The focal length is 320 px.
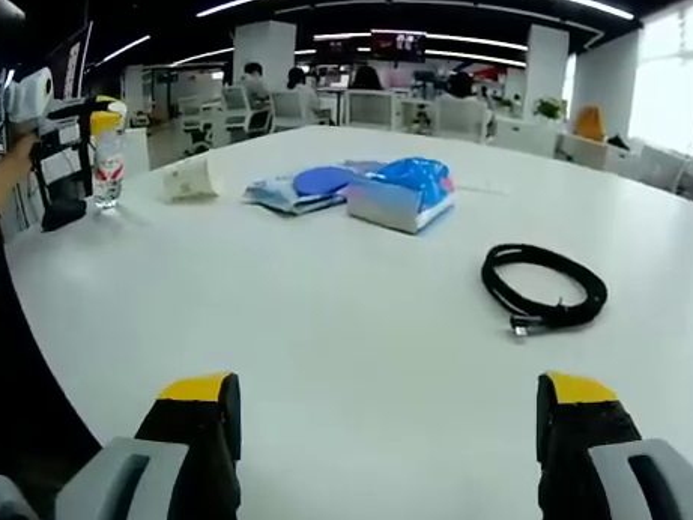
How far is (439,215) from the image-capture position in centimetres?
42.7

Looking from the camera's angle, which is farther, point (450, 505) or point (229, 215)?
point (229, 215)

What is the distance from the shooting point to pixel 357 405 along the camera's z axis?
176 millimetres

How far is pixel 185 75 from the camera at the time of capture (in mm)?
4846

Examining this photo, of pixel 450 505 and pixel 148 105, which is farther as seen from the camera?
pixel 148 105

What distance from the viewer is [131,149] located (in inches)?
64.10

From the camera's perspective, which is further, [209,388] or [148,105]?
[148,105]

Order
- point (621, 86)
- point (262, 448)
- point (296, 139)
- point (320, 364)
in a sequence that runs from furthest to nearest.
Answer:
point (621, 86) > point (296, 139) > point (320, 364) > point (262, 448)

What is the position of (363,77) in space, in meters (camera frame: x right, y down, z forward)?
(0.158, -2.183, 3.382)

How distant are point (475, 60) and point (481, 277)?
5.95 meters

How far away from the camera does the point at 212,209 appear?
433mm

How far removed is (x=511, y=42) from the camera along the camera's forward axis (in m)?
4.12

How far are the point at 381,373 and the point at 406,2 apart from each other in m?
5.85

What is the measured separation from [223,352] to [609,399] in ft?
0.72

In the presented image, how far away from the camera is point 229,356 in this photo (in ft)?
0.67

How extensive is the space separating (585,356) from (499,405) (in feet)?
0.31

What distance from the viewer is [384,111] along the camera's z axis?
3189mm

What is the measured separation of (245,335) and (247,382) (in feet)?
0.15

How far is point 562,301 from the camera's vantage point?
251mm

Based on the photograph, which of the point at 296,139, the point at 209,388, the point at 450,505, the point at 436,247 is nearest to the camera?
the point at 209,388

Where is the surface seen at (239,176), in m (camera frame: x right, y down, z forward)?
(-0.209, -0.158, 0.581)

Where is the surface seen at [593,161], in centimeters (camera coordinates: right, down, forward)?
(272.5, -106.7, 265.1)

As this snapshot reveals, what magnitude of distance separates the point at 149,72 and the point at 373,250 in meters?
6.53
